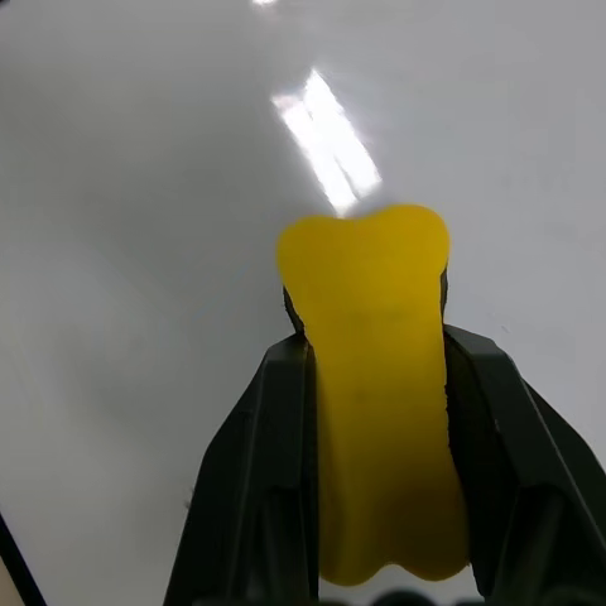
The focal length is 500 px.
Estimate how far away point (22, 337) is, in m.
0.12
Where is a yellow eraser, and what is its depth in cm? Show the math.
Pixel: (360, 277)
Edges: (361, 218), (383, 566)
Apparent size = sqrt((383 - 361)^2 + (566 - 218)^2) = 349 px
Real size: about 5.8 cm
Distance from the camera = focal length * real size / apparent size = 500 * 5.8 / 349 = 8.3 cm
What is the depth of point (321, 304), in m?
0.09
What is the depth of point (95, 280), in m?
0.12
